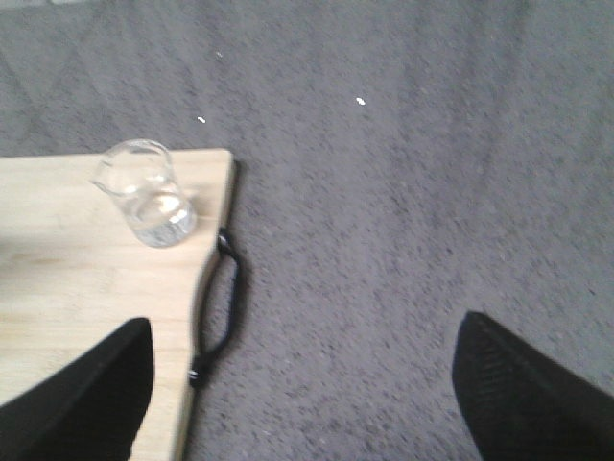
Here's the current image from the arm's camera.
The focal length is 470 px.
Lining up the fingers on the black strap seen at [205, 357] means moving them 2.4 inches left and 4.2 inches down.
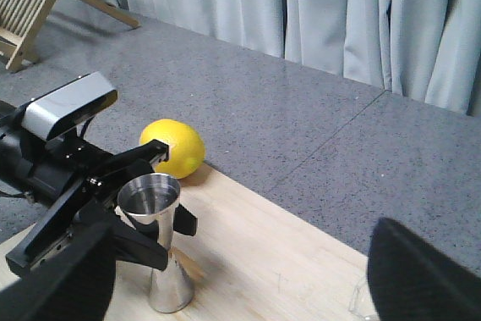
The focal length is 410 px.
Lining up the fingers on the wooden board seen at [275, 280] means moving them 1.1 inches right and 7.1 inches down.
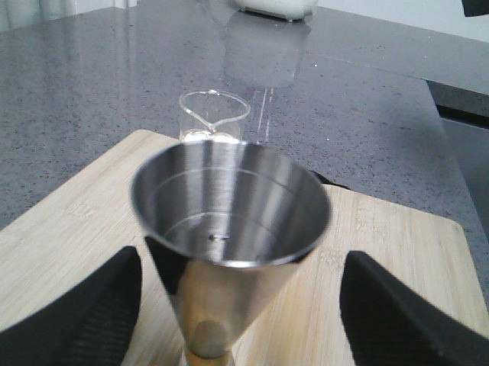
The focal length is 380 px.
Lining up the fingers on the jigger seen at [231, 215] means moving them 0.1 inches left and 0.6 inches up.
